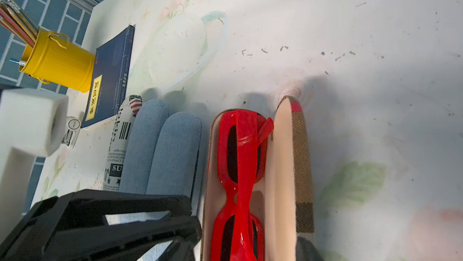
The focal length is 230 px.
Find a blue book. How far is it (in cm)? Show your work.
Position in the image: (106, 97)
Edges: (101, 121), (118, 34)
Size in the image = √((118 − 101)² + (121 − 34)²) = 89 px
Actual size ≈ 18.5 cm
Distance from the camera = focal length × actual size ÷ size in the image = 230 × 18.5 ÷ 89 = 47.8 cm
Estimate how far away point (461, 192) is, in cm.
14.6
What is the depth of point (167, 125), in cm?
27.6
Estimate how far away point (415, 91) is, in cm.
17.4
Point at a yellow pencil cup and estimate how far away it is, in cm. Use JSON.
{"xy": [58, 62], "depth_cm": 48.0}
